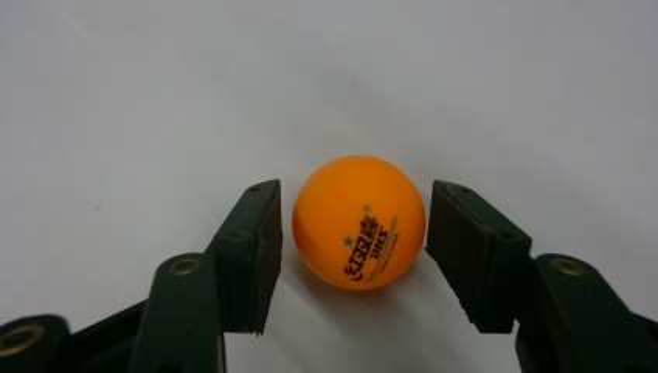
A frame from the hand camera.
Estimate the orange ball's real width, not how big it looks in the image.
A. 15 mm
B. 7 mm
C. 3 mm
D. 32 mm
D

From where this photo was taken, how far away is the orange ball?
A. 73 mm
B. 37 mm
A

